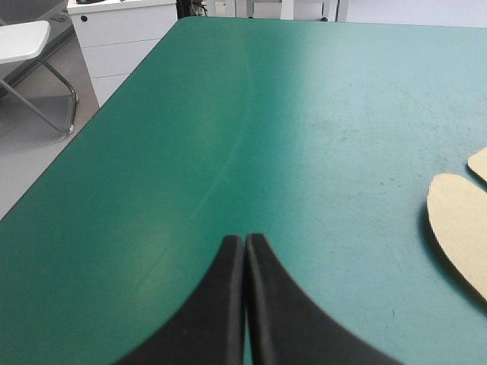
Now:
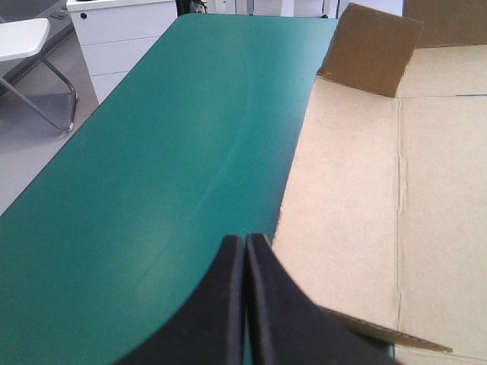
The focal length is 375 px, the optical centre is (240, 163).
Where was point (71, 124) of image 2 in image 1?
[71, 126]
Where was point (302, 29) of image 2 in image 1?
[302, 32]
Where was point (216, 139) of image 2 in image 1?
[216, 141]
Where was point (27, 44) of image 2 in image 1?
[28, 46]
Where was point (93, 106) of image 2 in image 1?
[93, 108]
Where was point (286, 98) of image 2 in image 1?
[286, 100]
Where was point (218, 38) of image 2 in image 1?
[219, 41]
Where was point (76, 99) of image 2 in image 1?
[76, 102]
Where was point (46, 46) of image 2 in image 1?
[46, 49]
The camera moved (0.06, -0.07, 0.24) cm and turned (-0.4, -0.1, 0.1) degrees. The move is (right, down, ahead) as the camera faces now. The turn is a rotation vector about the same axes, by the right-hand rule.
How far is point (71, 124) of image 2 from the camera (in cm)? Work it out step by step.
In image 1: (71, 126)
Lens distortion: small
Corrected for the turn = (71, 126) rotated by (0.4, 0.1, -0.1) degrees = (72, 124)
Disparity in x = 72 - 71 = 1 px, too small to triangulate
Depth ~ 171.3 cm
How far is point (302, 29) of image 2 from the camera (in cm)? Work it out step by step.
In image 1: (302, 32)
Lens distortion: small
Corrected for the turn = (302, 32) rotated by (0.4, 0.1, -0.1) degrees = (303, 29)
Disparity in x = 303 - 302 = 1 px, too small to triangulate
Depth ~ 65.6 cm
